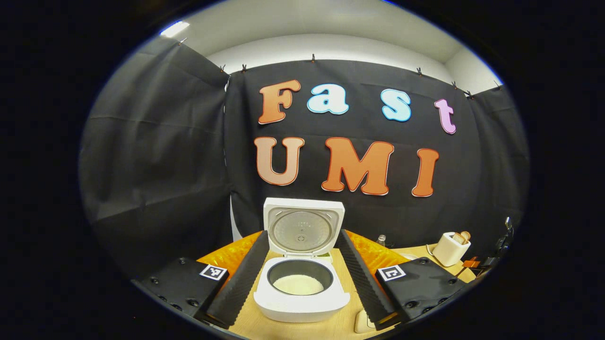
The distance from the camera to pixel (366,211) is 75 cm.
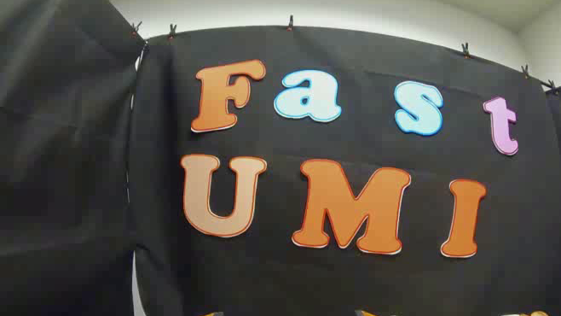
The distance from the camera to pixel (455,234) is 76 cm.
